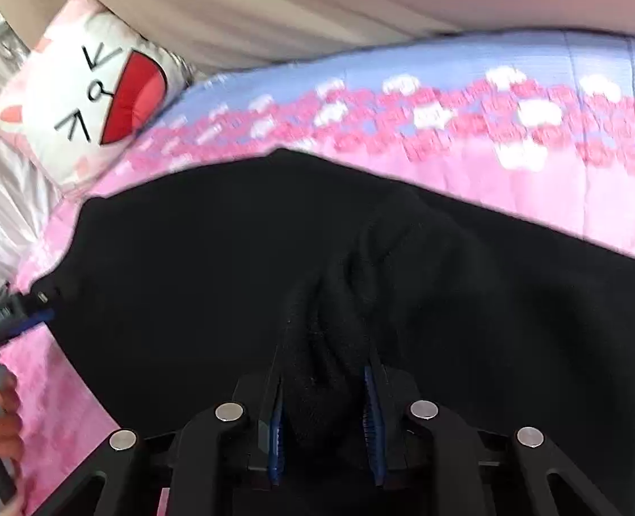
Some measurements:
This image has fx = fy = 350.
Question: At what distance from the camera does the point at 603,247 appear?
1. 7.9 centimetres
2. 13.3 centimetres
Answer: 2.

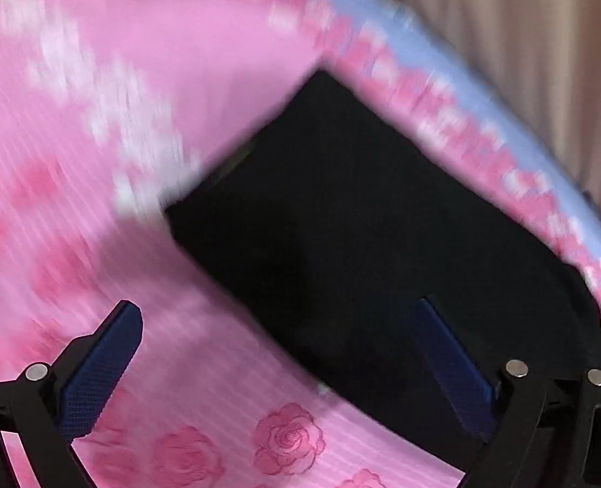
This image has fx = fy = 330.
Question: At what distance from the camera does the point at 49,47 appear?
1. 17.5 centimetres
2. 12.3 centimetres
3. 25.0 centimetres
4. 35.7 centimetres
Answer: 1.

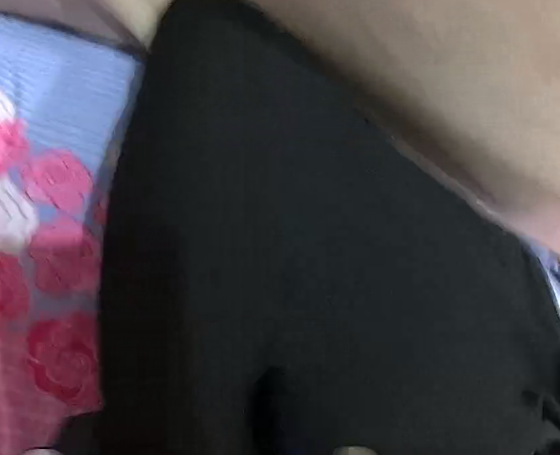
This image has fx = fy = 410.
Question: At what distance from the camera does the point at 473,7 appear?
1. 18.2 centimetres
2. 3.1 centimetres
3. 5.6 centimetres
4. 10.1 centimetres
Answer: 1.

